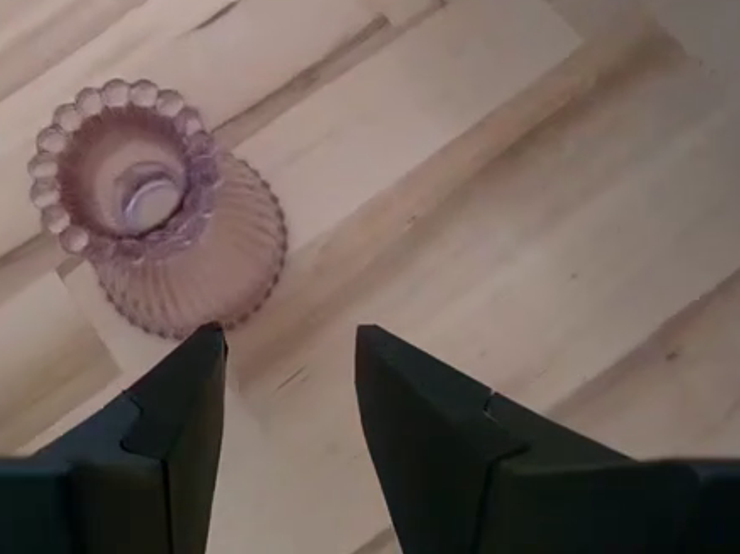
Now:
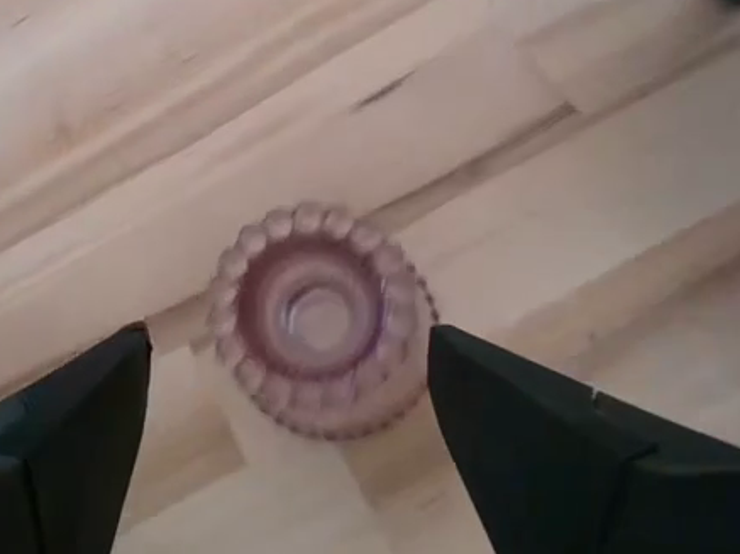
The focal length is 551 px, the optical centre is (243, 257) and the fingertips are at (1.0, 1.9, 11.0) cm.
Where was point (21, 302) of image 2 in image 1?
out of view
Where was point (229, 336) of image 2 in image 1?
[65, 231]
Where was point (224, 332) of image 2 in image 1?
[59, 229]
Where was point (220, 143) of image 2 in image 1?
[70, 71]
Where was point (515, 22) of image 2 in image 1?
out of view
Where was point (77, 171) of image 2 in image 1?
out of view
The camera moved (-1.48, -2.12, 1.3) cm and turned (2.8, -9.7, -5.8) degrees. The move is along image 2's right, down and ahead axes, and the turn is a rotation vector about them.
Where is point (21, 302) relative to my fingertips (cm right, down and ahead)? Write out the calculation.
In image 1: out of view, so can't triangulate
Depth ≈ 20.8 cm
Right of the camera = (x − centre x) × depth ÷ focal length = (21 − 243) × 20.8 ÷ 551 = -8.4 cm
Down from the camera = (y − centre y) × depth ÷ focal length = (302 − 257) × 20.8 ÷ 551 = 1.7 cm
From the fingertips = (right, down, depth) − fingertips = (-8.4, 1.7, 20.8) − (1.0, 1.9, 11.0) = (-9.4, -0.2, 9.8) cm
Between the fingers? no
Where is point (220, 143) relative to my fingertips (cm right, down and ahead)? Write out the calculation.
In image 1: (70, 71)
Lens distortion: small
With the camera's turn undone = (70, 71) rotated by (-2.8, 9.7, 5.8) degrees = (187, 95)
Disparity in y = 95 − 143 = -48 px
Pixels from centre = 95 − 257 = -162 px
Depth = (focal length × move down − pixels from centre × move ahead) ÷ disparity = (551 × (-2.12) − (-162) × 1.3) ÷ (-48) = (-1168.12 − (-210.6)) ÷ (-48) = -957.52 ÷ (-48) = 19.9 cm
Right of the camera = (x − centre x) × depth ÷ focal length = (220 − 243) × 19.9 ÷ 551 = -0.8 cm
Down from the camera = (y − centre y) × depth ÷ focal length = (143 − 257) × 19.9 ÷ 551 = -4.1 cm
From the fingertips = (right, down, depth) − fingertips = (-0.8, -4.1, 19.9) − (1.0, 1.9, 11.0) = (-1.8, -6.0, 8.9) cm
Between the fingers? no
